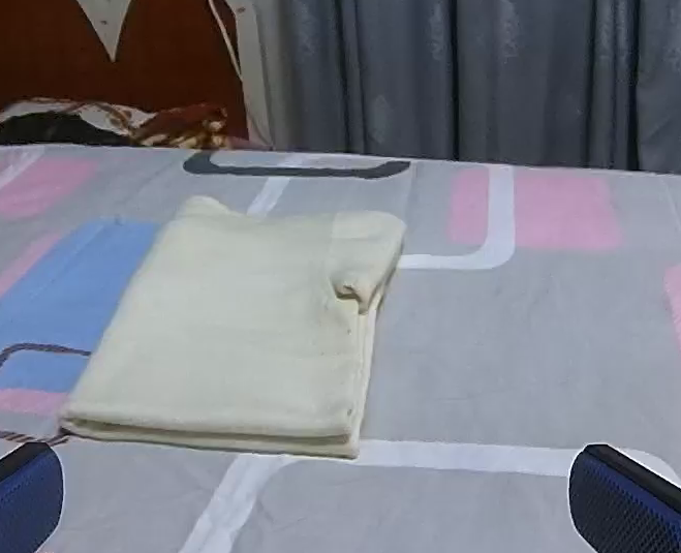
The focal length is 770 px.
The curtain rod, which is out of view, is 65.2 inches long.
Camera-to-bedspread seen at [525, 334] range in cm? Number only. 51.6
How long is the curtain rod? 65.2 inches
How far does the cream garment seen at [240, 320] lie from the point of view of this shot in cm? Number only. 48.3
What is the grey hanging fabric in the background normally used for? Covering a window or blocking light
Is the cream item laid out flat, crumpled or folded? Neatly folded
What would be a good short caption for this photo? Cream fabric on a patterned bed
